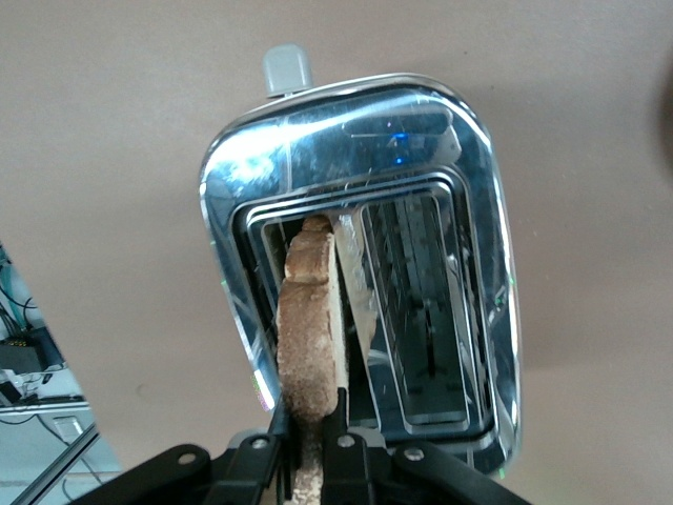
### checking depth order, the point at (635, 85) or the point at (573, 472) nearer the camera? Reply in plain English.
Comparing the point at (635, 85) with the point at (573, 472), the nearer to the camera is the point at (635, 85).

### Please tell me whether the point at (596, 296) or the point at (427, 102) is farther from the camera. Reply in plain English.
Of the pair the point at (596, 296) and the point at (427, 102), the one farther out is the point at (596, 296).

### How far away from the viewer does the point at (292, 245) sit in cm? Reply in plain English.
The point at (292, 245) appears at a camera distance of 15.0 centimeters.

